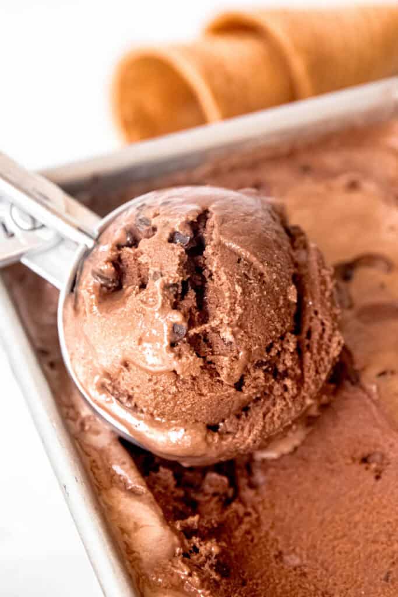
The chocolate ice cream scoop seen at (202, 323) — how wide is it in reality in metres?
The breadth of the chocolate ice cream scoop seen at (202, 323) is about 0.055 metres.

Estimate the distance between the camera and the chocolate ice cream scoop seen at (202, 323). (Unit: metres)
As far as I can tell, the chocolate ice cream scoop seen at (202, 323) is 0.189 metres from the camera.

